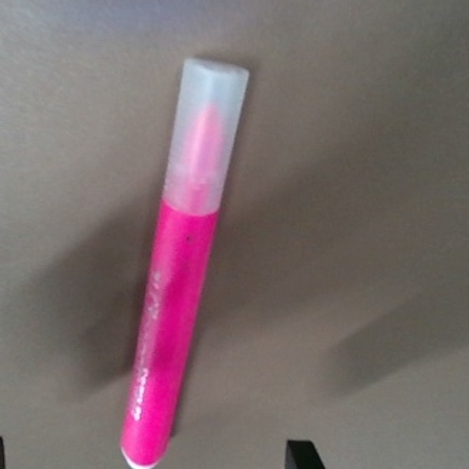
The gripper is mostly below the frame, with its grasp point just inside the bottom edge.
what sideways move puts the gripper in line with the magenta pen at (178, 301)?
0.3 inches to the right
